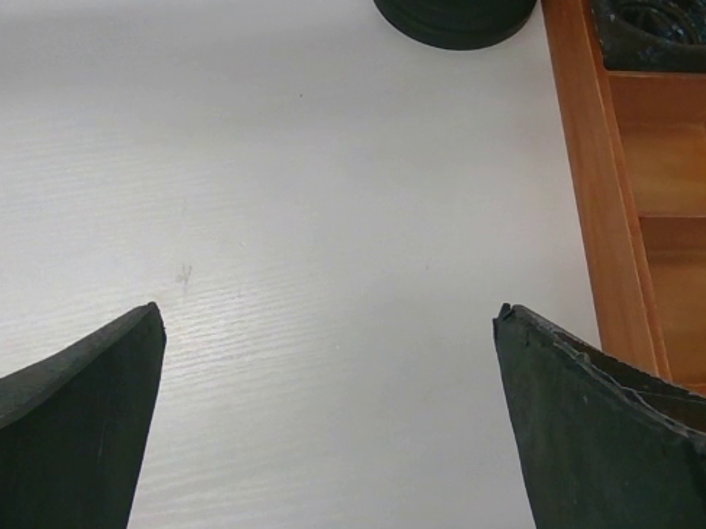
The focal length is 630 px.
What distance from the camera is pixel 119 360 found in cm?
11.8

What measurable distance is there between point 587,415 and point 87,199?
315 mm

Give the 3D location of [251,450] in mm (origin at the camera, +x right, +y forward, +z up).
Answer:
(-50, 305, -90)

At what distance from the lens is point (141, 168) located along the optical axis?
1.162ft

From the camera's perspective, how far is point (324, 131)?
0.370 meters

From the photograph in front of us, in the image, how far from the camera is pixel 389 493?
30.2cm

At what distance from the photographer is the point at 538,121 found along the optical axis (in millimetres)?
383

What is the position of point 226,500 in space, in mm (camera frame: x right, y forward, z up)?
(-60, 296, -111)

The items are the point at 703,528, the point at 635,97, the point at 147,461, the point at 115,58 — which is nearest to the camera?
the point at 703,528

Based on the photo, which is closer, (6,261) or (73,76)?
(6,261)

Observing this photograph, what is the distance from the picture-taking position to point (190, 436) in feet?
1.001

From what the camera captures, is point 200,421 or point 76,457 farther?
point 200,421

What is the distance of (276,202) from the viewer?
13.87 inches

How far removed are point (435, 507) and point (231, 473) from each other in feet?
0.324

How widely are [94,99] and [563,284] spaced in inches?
11.51

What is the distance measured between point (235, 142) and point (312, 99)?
5.5 cm

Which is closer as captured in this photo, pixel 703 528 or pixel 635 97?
pixel 703 528

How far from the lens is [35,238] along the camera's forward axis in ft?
1.102

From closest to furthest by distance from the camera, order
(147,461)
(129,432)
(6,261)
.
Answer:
(129,432) → (147,461) → (6,261)

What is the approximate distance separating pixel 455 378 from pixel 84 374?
245 mm

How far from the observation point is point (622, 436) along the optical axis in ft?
0.282

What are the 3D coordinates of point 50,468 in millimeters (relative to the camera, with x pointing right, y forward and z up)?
(-44, 90, -30)

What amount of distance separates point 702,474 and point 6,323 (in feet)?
1.087
